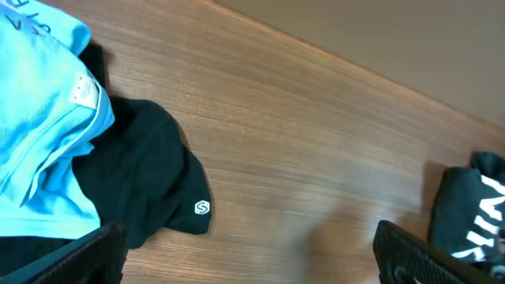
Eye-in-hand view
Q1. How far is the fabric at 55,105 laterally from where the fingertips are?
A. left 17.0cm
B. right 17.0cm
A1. A

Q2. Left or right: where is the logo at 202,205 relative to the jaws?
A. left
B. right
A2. A

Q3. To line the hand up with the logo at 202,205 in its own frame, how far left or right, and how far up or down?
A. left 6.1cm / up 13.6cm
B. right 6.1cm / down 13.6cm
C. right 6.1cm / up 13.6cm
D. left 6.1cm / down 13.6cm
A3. D

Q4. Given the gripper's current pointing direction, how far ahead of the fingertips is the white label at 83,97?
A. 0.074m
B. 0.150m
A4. B

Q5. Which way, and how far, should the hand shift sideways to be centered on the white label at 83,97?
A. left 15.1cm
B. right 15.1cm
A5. A

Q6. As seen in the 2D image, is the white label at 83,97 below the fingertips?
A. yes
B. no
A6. B

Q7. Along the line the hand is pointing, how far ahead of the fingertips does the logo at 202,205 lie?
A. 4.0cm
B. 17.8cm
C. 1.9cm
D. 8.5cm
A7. B

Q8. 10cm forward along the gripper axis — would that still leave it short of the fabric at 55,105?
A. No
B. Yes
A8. B

